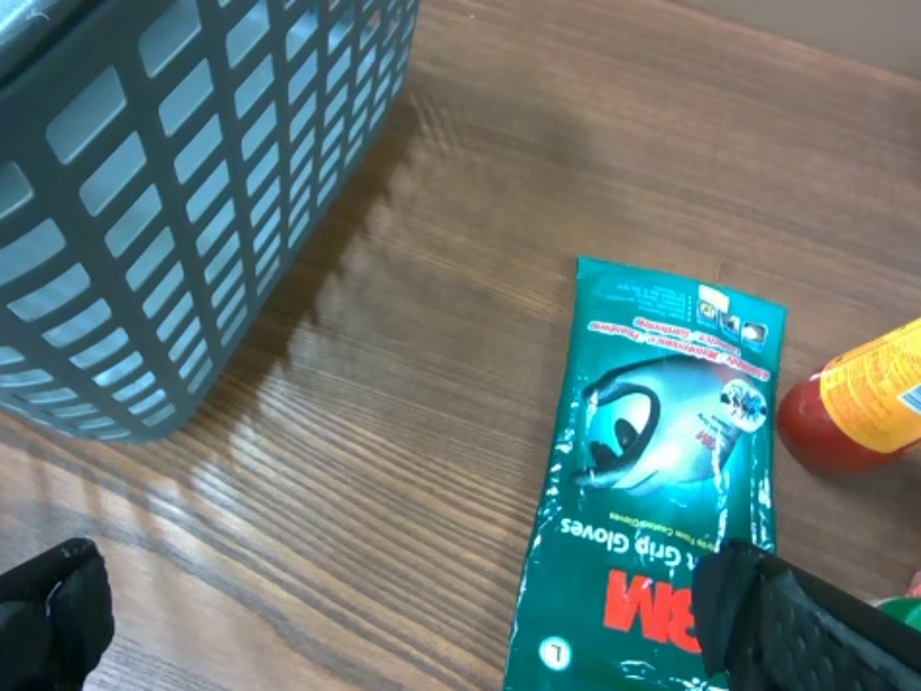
the grey plastic basket at 64,192 along-axis distance ahead of gripper	0.10 metres
Cam view up-or-down from the gripper axis for the grey plastic basket at 64,192	Up
sideways move to the grey plastic basket at 64,192	Left: 0.09 metres
